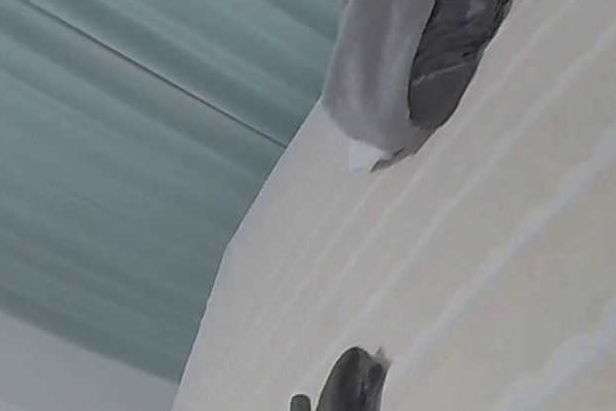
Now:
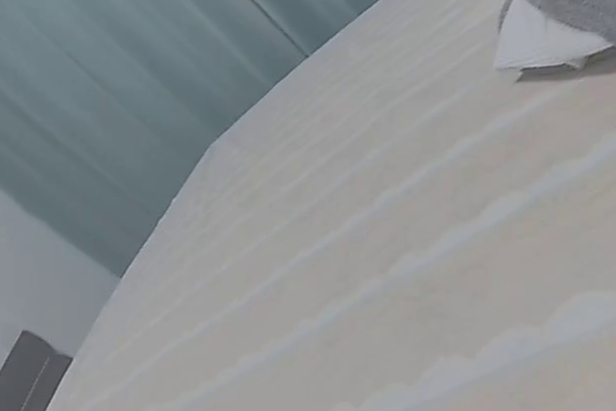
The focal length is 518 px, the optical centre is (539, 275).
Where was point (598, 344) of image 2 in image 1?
[370, 316]
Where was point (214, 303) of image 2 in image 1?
[243, 362]
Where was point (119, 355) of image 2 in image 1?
out of view
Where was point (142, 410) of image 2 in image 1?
out of view
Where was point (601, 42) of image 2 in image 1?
[382, 149]
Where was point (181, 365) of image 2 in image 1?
[230, 407]
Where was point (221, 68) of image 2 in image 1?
[218, 179]
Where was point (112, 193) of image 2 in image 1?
[155, 309]
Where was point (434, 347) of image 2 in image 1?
[326, 340]
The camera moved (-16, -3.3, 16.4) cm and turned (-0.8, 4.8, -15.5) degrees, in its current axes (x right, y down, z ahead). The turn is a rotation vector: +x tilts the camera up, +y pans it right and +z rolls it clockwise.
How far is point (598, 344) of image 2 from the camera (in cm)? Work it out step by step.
Match in image 1: (370, 316)
Lens distortion: small
With the camera's turn undone = (370, 316) rotated by (0.8, -4.8, 15.5) degrees = (317, 256)
Shift in x = 317 - 598 = -281 px
Pixels from centre = 317 - 539 = -222 px
Depth = (focal length × move right - pixels from centre × move ahead) / shift = (518 × (-16) - (-222) × 16.4) / (-281) = (-8288 - (-3640.8)) / (-281) = -4647.2 / (-281) = 16.5 cm
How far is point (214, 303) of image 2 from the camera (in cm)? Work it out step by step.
Match in image 1: (243, 362)
Lens distortion: too large to triangulate
Depth ≈ 40.0 cm
